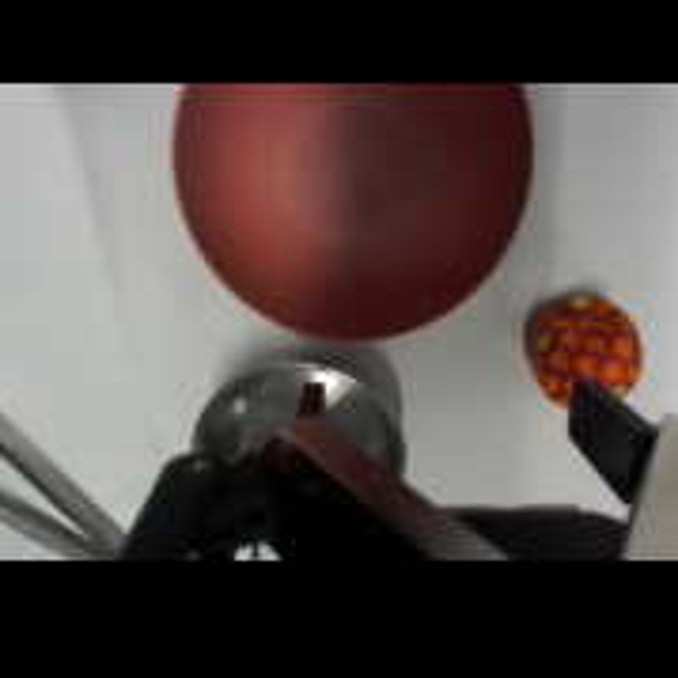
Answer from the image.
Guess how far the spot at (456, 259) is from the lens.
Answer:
Looks like 25.3 cm.
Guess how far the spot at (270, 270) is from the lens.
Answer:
Looks like 26.3 cm.
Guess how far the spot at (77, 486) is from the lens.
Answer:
Looks like 36.1 cm.
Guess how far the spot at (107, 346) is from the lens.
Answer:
Looks like 32.1 cm.
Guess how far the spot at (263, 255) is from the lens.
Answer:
Looks like 26.5 cm.
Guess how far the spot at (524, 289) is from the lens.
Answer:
Looks like 29.2 cm.
